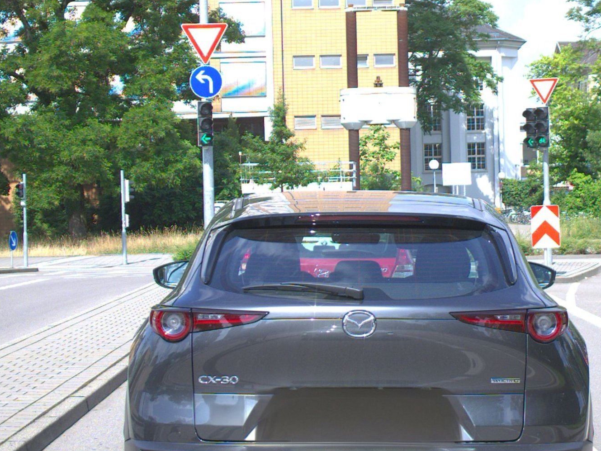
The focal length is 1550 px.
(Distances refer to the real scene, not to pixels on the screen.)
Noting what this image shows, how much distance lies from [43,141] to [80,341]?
52.1m

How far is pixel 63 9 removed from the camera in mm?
65136

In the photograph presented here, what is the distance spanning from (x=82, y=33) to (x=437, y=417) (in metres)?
60.7

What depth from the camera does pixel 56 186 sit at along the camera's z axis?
66774mm

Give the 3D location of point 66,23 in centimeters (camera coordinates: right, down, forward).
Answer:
(-979, -836, 6496)

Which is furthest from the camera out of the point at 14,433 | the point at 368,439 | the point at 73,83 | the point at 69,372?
the point at 73,83

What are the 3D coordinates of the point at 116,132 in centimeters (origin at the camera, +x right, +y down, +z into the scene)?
(-779, -389, 6577)

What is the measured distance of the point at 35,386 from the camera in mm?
11498

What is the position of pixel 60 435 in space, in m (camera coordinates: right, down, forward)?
(-1.45, 1.27, 9.46)

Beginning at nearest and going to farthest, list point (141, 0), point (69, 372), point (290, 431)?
point (290, 431)
point (69, 372)
point (141, 0)

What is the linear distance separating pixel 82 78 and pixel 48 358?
5296 centimetres

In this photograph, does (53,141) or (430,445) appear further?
(53,141)

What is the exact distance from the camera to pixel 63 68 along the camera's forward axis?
65217mm

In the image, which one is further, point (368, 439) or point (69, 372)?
point (69, 372)

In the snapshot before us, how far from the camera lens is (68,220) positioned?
256 feet

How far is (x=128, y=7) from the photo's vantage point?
76.3 m

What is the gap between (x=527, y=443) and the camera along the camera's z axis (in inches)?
212

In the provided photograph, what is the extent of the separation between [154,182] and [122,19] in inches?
280

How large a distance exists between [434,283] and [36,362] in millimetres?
7507

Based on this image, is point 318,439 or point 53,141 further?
point 53,141

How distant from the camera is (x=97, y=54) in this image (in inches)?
2590

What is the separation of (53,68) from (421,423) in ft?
202

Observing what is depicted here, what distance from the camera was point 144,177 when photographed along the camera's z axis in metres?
67.5
